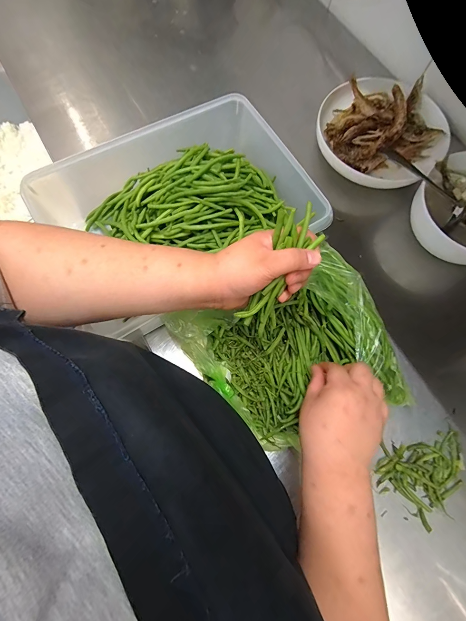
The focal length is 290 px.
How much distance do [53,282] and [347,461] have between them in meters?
0.322

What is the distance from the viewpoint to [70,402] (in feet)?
0.555

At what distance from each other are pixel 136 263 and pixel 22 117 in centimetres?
85.9

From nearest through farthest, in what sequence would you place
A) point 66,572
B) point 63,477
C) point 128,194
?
point 66,572, point 63,477, point 128,194

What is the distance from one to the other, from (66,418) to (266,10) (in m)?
1.120

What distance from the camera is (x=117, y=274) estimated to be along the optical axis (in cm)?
28.1

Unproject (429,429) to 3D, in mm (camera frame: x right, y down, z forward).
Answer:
(280, 170, 407)

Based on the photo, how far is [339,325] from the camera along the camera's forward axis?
0.374 m

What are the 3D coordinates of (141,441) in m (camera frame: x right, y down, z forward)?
(-0.058, 0.084, 0.183)

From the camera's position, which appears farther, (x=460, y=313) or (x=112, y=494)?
(x=460, y=313)

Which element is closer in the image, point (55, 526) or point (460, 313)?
point (55, 526)

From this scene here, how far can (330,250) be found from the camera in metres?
0.411

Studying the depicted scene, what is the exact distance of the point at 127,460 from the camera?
0.171 metres

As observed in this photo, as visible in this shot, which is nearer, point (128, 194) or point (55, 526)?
point (55, 526)

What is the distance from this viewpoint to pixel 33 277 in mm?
269

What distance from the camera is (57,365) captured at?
0.572ft

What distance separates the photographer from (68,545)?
13.5cm

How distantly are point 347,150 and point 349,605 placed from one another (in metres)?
0.597

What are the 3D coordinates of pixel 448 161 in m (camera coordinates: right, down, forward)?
(0.345, -0.238, 0.457)

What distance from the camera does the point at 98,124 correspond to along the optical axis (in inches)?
22.39

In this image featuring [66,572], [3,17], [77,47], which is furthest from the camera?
[3,17]

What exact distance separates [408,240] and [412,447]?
1.190 ft

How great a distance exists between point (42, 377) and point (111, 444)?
0.056m
